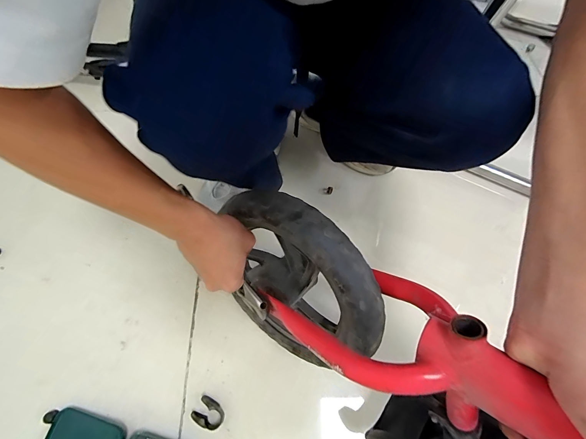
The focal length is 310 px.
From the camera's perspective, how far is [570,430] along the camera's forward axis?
0.699 ft

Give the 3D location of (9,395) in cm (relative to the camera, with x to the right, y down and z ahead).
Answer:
(-43.3, 26.8, 45.3)

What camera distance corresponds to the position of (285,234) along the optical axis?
33.8 centimetres

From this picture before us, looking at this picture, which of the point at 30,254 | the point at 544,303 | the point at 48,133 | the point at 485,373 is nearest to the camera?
the point at 48,133

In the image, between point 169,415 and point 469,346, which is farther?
point 169,415

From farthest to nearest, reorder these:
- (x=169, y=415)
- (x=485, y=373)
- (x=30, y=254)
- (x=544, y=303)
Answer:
(x=30, y=254) → (x=169, y=415) → (x=485, y=373) → (x=544, y=303)

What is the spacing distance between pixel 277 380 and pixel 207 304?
16.7 cm

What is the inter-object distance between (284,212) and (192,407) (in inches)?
13.76

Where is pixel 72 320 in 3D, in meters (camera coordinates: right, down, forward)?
(-0.374, 0.170, 0.505)

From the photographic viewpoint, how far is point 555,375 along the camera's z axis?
0.682 feet

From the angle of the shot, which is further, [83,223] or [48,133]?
[83,223]

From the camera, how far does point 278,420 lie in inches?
18.48

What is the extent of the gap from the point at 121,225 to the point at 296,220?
17.55 inches

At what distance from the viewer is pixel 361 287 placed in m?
0.315

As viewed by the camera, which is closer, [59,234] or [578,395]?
[578,395]

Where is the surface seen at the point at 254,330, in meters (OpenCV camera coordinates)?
(-0.066, 0.183, 0.513)

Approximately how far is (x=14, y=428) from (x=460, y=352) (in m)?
0.599

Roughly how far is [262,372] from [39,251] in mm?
488

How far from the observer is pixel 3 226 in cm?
60.2

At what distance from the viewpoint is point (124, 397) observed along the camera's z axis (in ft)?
1.538

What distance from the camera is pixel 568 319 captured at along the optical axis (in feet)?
0.678

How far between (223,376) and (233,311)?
0.098m

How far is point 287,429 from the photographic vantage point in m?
0.465
